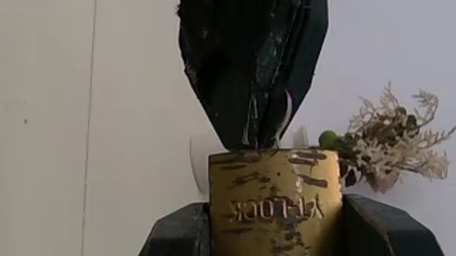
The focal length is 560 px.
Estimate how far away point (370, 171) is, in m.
0.67
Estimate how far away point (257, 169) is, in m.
0.10
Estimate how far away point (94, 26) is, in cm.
42.4
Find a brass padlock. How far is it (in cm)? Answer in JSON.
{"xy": [276, 212], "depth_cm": 9.6}
